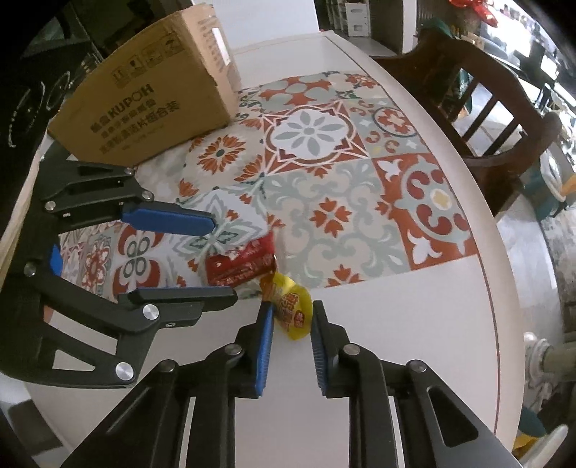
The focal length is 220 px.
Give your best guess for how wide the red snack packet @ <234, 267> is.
I'd say 2.2 cm.
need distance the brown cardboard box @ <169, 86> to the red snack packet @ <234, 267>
~19.0 cm
